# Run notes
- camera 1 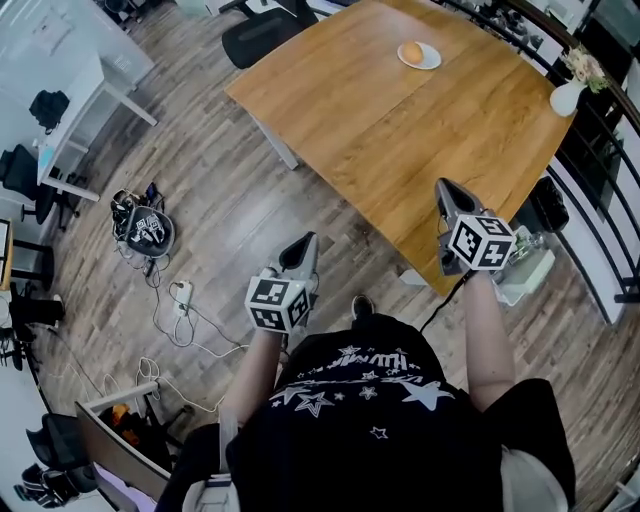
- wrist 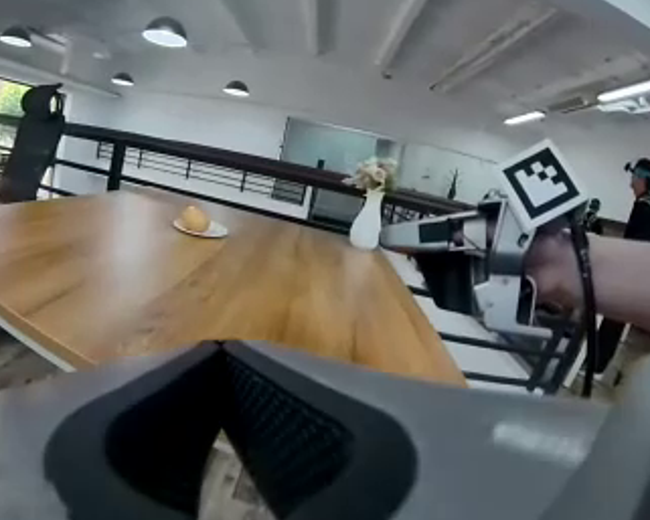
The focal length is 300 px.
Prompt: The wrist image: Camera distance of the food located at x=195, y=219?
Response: Roughly 2.4 feet

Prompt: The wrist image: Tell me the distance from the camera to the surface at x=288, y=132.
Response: Roughly 20.2 feet

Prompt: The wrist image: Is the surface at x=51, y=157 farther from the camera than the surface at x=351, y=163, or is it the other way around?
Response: The surface at x=351, y=163

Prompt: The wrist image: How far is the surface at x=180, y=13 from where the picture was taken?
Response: Roughly 12.4 feet

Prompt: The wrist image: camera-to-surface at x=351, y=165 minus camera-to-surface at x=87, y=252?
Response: Roughly 19.4 feet

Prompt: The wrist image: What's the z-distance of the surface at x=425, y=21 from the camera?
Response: Roughly 12.6 feet

